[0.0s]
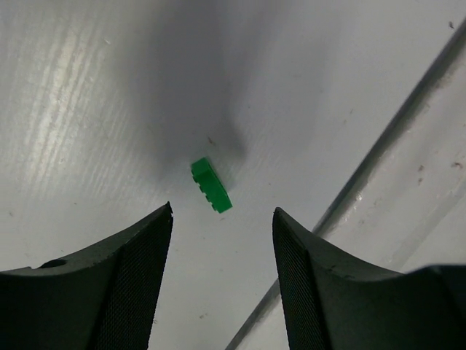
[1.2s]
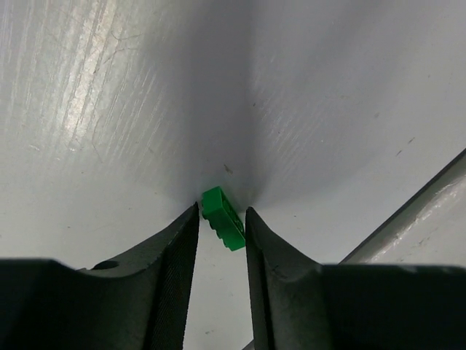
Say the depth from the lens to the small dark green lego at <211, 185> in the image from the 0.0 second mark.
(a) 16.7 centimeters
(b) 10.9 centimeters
(a)
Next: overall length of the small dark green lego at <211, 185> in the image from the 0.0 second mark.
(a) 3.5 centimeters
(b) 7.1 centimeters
(a)
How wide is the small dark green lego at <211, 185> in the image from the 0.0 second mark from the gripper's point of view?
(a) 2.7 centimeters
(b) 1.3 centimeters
(b)
